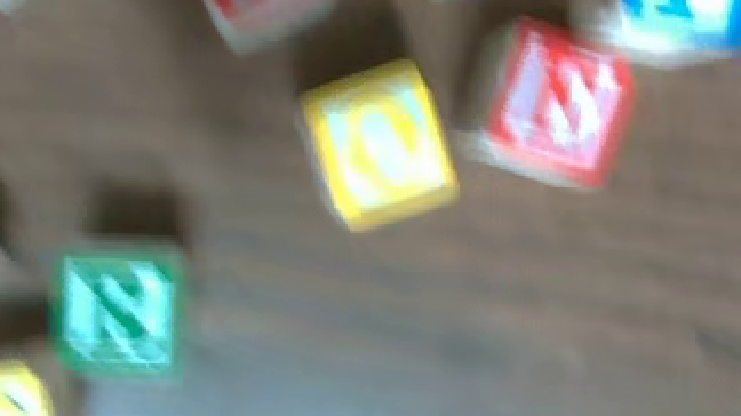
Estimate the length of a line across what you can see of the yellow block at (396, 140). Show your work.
True size ≈ 3.1 cm
Opposite edges: (318, 167), (439, 126)
Size in the image = √((439 - 318)² + (167 - 126)²) = 128 px
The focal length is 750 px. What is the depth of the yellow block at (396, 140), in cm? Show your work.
Distance = focal length × true size / size in the image = 750 × 3.1 / 128 = 18.2 cm
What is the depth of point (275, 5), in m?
0.18
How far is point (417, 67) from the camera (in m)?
0.21
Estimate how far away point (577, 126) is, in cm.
18.3
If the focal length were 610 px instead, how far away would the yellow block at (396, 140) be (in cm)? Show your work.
Distance = focal length × true size / size in the image = 610 × 3.1 / 128 = 14.8 cm
